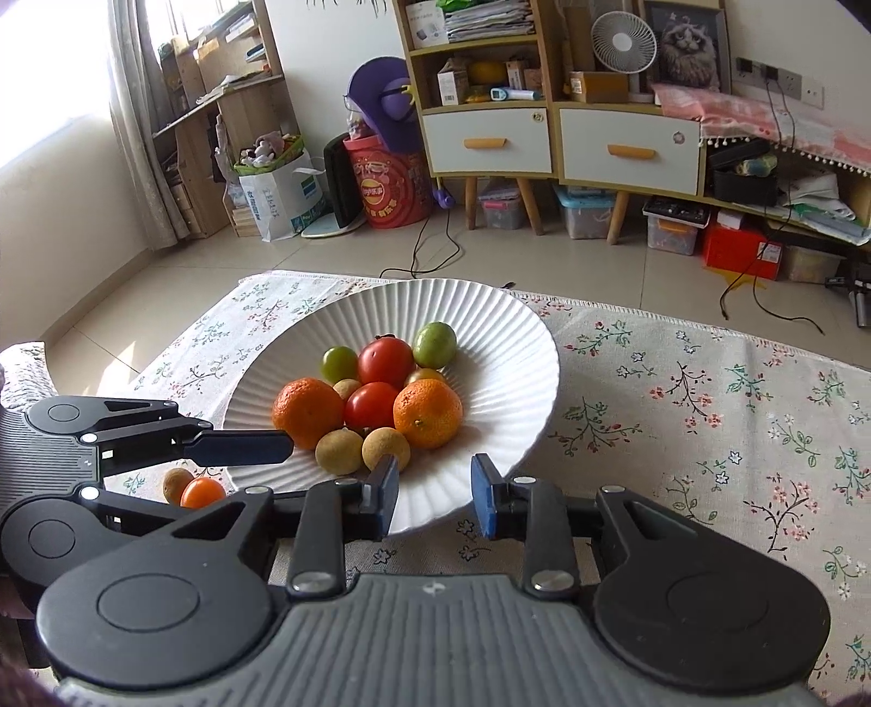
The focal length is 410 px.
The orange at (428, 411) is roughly 1.3 in across.
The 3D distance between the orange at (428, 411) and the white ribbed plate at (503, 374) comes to 2.3 in.
